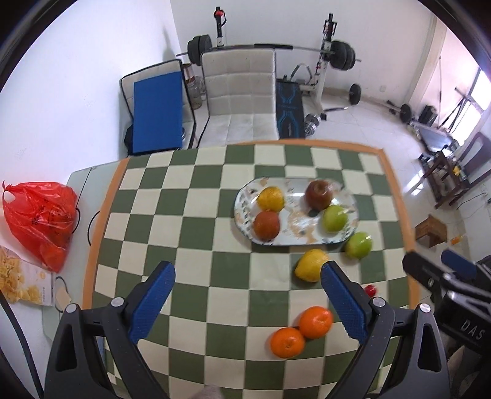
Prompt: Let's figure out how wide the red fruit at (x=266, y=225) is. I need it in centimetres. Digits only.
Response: 5.2

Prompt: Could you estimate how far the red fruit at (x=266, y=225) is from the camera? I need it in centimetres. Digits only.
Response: 33.9

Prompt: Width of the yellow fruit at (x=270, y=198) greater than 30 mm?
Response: Yes.

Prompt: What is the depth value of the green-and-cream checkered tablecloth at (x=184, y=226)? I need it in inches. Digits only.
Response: 16.0

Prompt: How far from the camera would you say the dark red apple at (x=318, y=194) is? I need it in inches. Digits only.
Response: 14.2

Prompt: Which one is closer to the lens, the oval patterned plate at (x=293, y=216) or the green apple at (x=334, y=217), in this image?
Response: green apple

